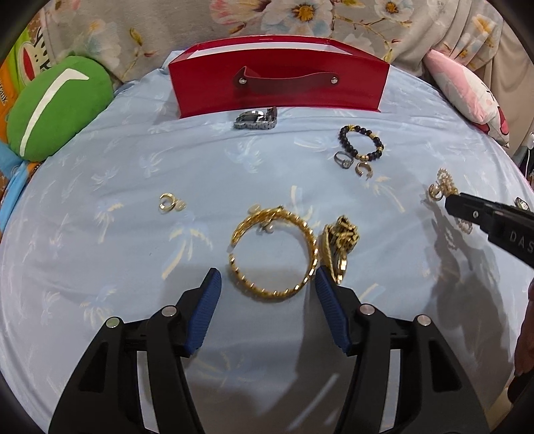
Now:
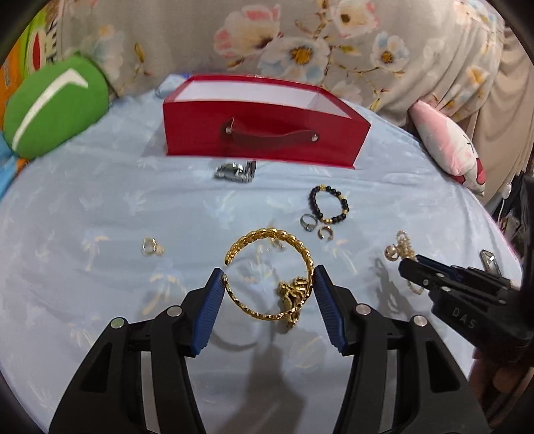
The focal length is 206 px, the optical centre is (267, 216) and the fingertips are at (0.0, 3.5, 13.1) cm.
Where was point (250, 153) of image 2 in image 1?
[268, 101]
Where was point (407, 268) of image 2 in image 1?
[453, 205]
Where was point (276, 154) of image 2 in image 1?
[296, 100]
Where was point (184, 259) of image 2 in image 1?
[208, 209]
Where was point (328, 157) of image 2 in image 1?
[351, 100]
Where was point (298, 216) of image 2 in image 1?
[331, 154]
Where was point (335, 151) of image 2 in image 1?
[357, 95]
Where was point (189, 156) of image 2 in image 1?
[204, 113]
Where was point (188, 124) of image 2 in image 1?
[198, 81]
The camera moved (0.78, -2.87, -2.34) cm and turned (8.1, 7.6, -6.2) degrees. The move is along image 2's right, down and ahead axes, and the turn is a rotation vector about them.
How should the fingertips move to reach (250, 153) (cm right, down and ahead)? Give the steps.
Match in image 1: (268, 101)
Lens distortion: too large to triangulate
Estimated depth: about 29.8 cm
Right of the camera: about -2.6 cm
Down from the camera: about -9.6 cm
Offset = (right, down, depth) - fingertips = (-2.6, -9.6, 29.8) - (0.0, 3.5, 13.1) = (-2.6, -13.1, 16.7) cm
Would the fingertips close on that exact spot? no
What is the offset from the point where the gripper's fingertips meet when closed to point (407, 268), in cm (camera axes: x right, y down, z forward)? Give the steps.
Match in image 1: (453, 205)
Lens distortion: too large to triangulate
Estimated depth: about 15.0 cm
Right of the camera: about 12.6 cm
Down from the camera: about 4.7 cm
Offset = (right, down, depth) - fingertips = (12.6, 4.7, 15.0) - (0.0, 3.5, 13.1) = (12.6, 1.2, 1.9) cm
Would the fingertips close on that exact spot? no
